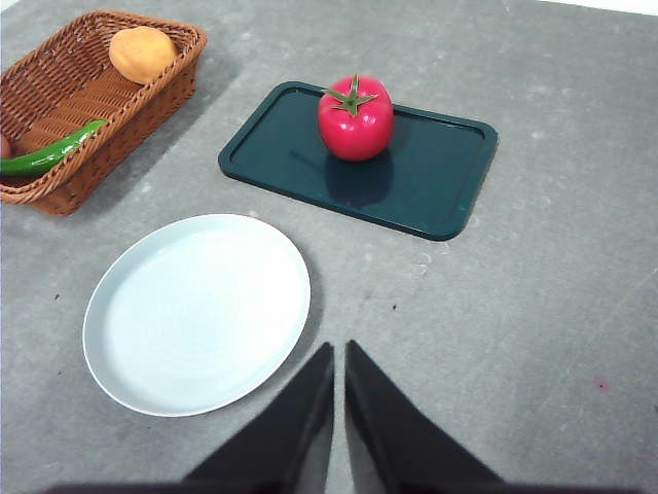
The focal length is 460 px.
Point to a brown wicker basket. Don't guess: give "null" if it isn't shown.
(61,102)
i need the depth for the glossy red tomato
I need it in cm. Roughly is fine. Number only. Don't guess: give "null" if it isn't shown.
44
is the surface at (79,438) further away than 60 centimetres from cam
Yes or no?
No.
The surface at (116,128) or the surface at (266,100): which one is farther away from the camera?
surface at (266,100)
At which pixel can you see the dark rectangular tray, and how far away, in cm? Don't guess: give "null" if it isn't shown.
(443,175), 46 centimetres
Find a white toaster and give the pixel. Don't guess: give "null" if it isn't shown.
null
